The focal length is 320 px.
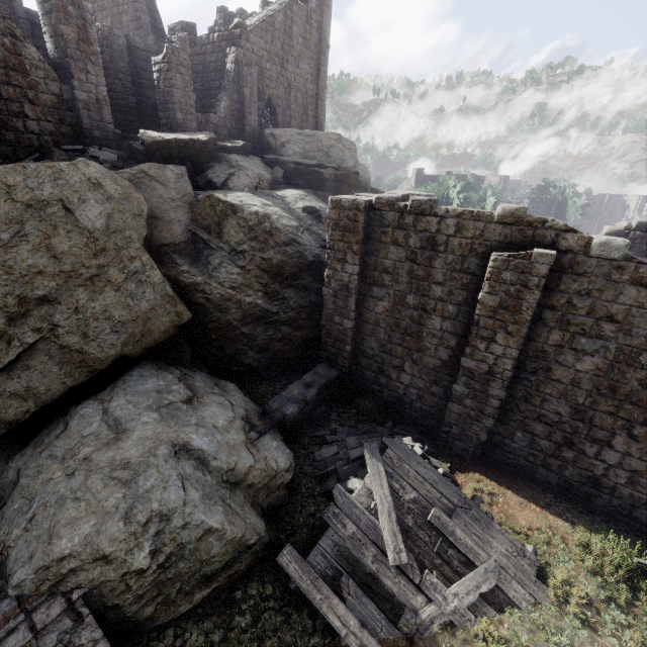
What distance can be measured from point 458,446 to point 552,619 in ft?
14.4

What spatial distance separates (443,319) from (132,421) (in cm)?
899

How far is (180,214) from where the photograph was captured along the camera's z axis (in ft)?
40.5

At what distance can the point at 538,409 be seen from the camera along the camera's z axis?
9.19m

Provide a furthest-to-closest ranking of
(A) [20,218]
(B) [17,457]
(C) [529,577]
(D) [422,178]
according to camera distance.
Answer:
(D) [422,178] → (A) [20,218] → (B) [17,457] → (C) [529,577]

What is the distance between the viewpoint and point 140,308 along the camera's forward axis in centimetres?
1027

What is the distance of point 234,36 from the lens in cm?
1939

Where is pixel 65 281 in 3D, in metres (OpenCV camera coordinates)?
(-7.34, -1.19, 9.20)

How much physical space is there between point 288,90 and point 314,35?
5.34 m

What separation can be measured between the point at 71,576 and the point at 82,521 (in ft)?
2.70

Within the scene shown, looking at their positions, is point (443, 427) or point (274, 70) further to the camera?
point (274, 70)

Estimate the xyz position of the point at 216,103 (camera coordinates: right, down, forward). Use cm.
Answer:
(-643, -1326, 1952)

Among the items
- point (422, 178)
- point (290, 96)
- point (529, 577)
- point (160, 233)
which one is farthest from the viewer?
point (422, 178)

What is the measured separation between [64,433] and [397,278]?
395 inches

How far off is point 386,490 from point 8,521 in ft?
25.7

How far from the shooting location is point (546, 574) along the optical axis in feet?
24.0

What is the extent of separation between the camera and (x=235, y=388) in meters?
11.0

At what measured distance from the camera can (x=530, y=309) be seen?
8.15 m

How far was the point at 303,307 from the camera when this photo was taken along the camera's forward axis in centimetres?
1288

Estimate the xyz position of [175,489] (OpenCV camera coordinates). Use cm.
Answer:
(-286, 321, 624)

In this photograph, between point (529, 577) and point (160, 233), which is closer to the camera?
point (529, 577)

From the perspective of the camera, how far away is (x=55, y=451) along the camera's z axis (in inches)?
304
